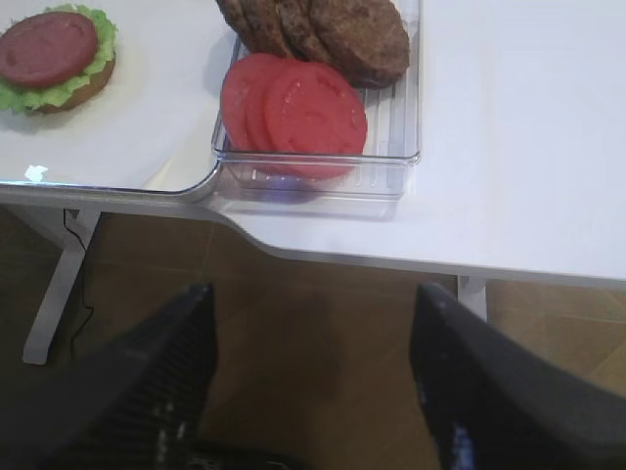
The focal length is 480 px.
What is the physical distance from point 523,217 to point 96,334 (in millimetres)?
1060

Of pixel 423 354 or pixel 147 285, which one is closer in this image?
pixel 423 354

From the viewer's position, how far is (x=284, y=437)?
976 millimetres

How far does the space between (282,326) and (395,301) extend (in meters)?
0.264

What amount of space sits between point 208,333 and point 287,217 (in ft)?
0.701

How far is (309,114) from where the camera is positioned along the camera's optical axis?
0.321 m

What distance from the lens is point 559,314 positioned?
1017 mm

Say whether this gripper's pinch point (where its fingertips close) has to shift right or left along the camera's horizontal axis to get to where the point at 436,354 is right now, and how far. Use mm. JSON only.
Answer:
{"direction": "right", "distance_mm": 27}

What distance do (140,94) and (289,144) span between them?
16.1cm

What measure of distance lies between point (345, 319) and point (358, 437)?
24.0 centimetres

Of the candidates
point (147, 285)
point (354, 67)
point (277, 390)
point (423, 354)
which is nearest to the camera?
point (423, 354)

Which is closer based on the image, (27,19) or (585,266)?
(585,266)

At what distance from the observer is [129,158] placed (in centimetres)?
36.3

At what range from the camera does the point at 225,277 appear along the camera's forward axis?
1150 millimetres

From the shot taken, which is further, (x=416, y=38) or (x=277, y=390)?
(x=277, y=390)

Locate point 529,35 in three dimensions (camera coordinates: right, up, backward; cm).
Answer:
(17.1, 14.7, -38.5)

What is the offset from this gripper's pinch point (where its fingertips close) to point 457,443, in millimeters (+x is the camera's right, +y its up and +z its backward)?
(28, -18, 29)

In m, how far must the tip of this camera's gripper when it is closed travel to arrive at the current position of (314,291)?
1.003

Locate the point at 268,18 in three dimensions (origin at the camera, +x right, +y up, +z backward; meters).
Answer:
(-0.032, 0.139, -0.330)

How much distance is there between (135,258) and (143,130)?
0.893 m

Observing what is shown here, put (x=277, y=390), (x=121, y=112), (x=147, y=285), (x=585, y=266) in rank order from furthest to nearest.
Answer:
1. (x=147, y=285)
2. (x=277, y=390)
3. (x=121, y=112)
4. (x=585, y=266)

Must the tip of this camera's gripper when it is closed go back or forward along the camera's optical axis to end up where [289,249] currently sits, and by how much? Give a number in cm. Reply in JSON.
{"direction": "forward", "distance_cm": 19.7}

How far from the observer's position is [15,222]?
4.166ft

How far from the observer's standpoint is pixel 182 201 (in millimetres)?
332

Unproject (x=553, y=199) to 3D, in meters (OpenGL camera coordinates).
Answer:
(0.157, 0.014, -0.318)

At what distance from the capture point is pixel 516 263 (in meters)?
0.300

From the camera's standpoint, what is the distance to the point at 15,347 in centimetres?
110.7
